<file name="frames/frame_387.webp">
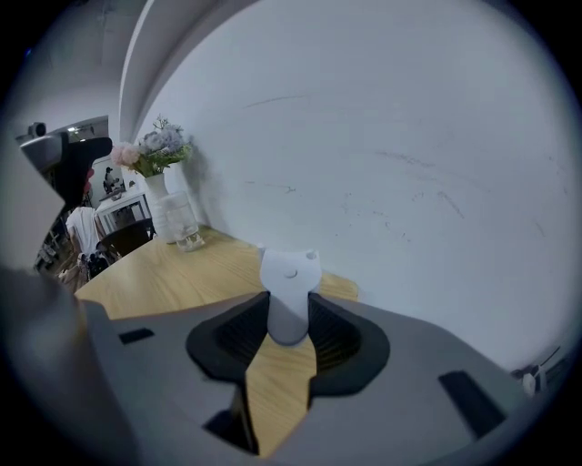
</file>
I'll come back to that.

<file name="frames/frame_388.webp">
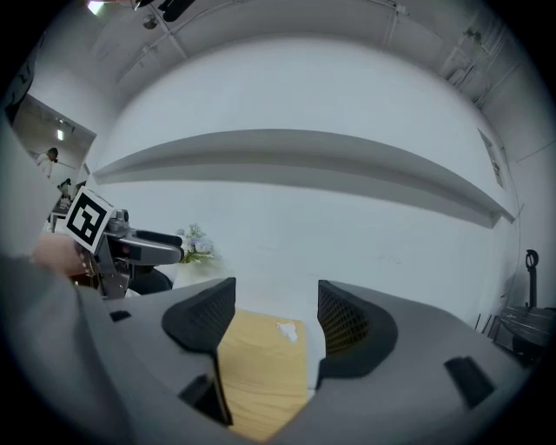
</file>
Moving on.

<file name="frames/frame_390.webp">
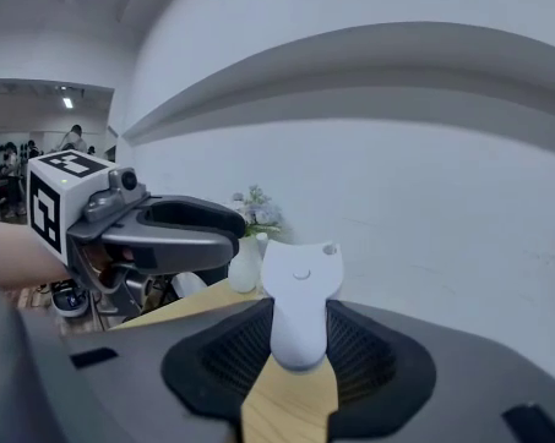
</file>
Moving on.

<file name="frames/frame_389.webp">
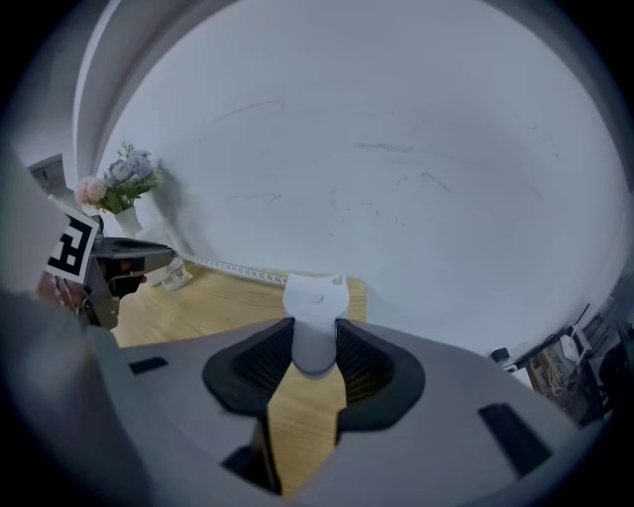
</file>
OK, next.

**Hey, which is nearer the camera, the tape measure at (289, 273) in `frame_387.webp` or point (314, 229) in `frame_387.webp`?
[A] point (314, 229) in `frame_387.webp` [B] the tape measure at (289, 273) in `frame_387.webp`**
B

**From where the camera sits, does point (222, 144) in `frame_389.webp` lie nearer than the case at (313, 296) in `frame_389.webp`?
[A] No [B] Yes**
A

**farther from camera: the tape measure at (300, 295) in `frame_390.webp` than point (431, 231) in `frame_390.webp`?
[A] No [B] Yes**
A

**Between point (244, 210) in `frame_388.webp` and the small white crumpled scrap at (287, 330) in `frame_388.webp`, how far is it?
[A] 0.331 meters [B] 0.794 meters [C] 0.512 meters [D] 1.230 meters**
C

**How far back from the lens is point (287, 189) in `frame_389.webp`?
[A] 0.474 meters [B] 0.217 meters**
B

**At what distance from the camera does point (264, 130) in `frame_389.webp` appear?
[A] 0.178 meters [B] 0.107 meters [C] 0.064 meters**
A

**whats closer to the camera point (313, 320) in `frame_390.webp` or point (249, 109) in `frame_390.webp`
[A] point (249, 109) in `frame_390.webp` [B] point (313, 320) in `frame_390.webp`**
B

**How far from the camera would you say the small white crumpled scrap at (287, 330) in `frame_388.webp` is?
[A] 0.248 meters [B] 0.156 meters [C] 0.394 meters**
C

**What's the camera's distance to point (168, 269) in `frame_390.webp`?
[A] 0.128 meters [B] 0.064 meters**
A

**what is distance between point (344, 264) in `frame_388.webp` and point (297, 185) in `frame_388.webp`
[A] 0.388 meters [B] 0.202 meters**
A

